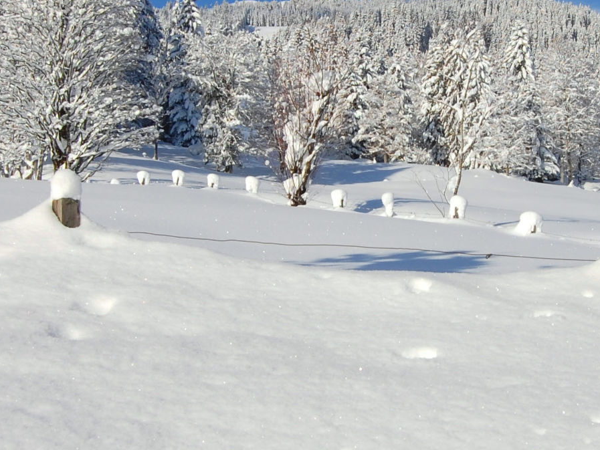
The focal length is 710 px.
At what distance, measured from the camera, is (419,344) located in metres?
4.21

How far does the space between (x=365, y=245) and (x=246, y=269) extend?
607 centimetres

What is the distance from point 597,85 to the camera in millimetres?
46822

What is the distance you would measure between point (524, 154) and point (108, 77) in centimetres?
3016

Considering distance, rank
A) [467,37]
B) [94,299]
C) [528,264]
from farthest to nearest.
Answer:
[467,37], [528,264], [94,299]

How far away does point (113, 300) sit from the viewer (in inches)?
181

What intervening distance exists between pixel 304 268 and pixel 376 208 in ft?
64.1

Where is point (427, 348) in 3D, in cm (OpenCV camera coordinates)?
(77, 73, 416)

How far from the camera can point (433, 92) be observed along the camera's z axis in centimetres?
4698

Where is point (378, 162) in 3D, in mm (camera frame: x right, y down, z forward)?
(5393, -4177, 46772)

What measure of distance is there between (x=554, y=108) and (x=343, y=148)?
49.8 feet

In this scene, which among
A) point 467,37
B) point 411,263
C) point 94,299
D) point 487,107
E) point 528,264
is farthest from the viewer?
point 467,37

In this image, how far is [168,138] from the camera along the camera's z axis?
51.4 meters

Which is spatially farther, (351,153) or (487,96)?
(351,153)

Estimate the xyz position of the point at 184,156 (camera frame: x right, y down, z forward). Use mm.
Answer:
(-7365, -4699, 49969)

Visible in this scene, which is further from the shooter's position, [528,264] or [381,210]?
[381,210]

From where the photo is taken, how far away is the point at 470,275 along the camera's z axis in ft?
20.3

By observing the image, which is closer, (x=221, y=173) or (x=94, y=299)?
(x=94, y=299)

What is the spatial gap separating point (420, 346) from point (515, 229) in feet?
44.7

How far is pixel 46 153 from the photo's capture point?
20824mm

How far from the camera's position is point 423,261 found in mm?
8241

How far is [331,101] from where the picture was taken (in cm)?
2262

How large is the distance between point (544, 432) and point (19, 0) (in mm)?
19496
